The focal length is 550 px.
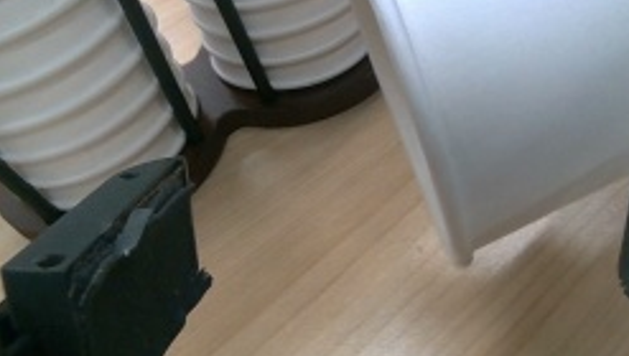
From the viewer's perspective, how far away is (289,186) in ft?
0.77

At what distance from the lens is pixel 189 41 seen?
1.084 ft

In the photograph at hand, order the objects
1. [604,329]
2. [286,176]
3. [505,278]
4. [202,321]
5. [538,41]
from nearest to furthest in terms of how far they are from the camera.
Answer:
1. [538,41]
2. [604,329]
3. [505,278]
4. [202,321]
5. [286,176]

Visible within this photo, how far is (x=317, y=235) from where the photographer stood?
21.3 centimetres

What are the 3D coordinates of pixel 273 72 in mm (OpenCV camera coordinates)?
(-17, -46, 249)

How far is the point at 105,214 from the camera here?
85 mm

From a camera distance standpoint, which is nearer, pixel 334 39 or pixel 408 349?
pixel 408 349

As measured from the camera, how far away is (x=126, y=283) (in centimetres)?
8.2

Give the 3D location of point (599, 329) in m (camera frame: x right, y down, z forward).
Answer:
(0.088, 0.047, 0.160)

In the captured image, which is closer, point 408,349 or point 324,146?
point 408,349

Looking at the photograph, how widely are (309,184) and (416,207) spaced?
47 millimetres

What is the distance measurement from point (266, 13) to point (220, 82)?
0.06 meters

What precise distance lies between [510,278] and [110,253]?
0.456 feet

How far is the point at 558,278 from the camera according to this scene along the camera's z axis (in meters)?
0.17

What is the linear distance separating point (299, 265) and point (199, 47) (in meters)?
0.17

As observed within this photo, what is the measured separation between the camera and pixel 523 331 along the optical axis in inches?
6.55

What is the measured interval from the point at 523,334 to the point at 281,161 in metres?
0.12

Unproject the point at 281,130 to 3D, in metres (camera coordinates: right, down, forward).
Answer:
(-0.014, -0.021, 0.259)

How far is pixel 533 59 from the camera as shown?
0.329ft

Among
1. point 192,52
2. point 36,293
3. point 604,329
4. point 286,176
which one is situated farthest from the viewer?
point 192,52

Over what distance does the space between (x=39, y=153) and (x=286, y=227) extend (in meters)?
0.09

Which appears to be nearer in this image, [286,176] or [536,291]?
[536,291]

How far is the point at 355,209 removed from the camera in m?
0.22
